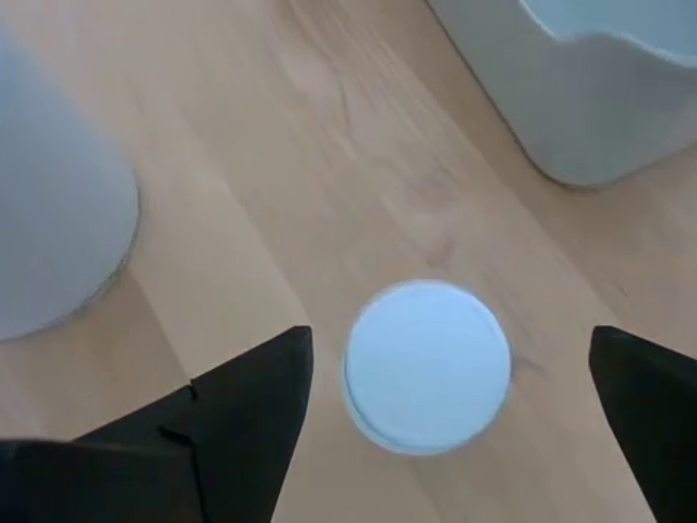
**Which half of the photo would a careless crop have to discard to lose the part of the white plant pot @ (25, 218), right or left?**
Left

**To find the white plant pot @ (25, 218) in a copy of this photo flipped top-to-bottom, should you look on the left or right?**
Left

